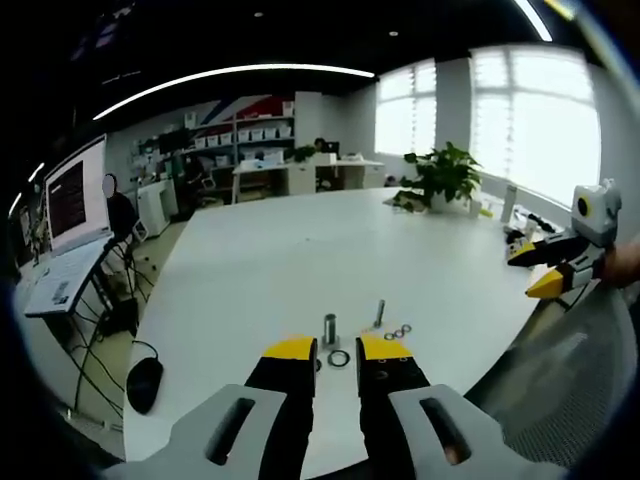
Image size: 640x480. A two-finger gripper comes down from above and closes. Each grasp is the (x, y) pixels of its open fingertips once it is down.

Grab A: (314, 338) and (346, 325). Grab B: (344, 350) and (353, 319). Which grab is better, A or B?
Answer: A

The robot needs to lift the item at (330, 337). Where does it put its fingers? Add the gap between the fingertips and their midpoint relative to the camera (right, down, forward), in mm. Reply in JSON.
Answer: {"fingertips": [[318, 331], [342, 331]], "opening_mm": 37, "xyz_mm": [-5, 133, 304]}

